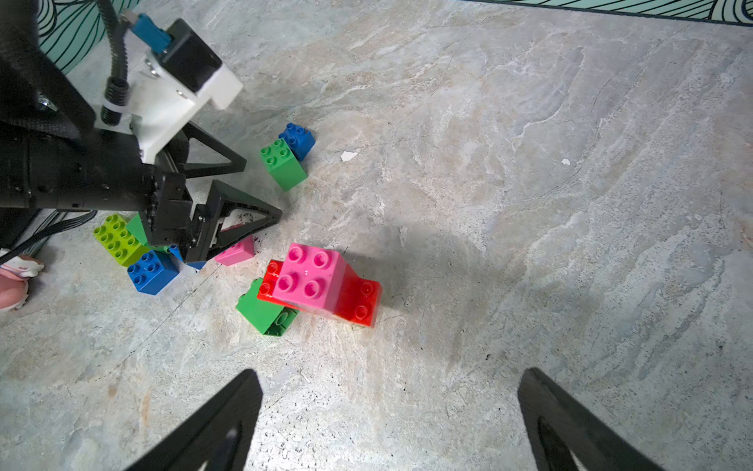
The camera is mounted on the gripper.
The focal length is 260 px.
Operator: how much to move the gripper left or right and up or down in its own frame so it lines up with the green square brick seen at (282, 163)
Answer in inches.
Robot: 4.5 in to the left and 0.8 in up
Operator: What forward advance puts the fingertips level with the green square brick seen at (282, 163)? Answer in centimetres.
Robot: 22.9 cm
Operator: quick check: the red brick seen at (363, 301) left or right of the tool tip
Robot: Left
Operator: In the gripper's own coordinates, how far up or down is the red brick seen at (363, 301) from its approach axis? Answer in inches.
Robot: 1.8 in down
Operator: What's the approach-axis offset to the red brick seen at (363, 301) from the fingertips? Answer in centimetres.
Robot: 9.6 cm
